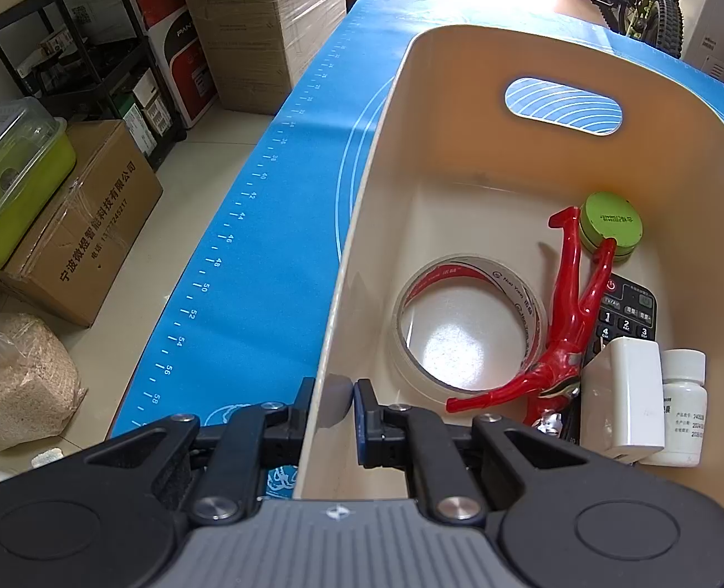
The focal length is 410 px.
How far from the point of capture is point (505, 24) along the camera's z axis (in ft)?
1.327

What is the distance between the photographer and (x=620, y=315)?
0.213m

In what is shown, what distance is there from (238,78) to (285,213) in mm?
846

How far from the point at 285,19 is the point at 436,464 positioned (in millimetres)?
941

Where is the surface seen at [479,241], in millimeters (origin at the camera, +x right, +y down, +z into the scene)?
(76, -33, 259)

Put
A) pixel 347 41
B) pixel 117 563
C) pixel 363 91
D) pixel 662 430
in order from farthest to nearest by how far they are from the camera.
1. pixel 347 41
2. pixel 363 91
3. pixel 662 430
4. pixel 117 563

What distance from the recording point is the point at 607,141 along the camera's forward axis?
0.742ft

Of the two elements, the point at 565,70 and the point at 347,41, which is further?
the point at 347,41

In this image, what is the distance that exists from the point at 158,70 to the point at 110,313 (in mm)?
589

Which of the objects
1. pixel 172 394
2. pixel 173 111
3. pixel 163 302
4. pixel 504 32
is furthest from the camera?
pixel 173 111

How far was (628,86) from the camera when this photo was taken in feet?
0.622

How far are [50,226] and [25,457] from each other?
0.495 m

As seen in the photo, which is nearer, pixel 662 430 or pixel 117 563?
pixel 117 563

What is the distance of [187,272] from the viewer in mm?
260

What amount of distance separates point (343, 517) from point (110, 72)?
95.6cm

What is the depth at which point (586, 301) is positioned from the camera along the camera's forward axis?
0.685ft

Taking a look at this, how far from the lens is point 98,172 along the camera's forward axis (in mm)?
672

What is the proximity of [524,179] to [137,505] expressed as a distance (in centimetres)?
28.8

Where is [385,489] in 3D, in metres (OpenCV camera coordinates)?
(0.012, 0.092, 0.180)

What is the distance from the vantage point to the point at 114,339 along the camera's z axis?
2.366 ft

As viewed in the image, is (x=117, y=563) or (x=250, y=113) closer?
(x=117, y=563)

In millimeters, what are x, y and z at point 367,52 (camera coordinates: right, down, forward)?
(9, -247, 374)

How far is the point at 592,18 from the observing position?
1.313 m
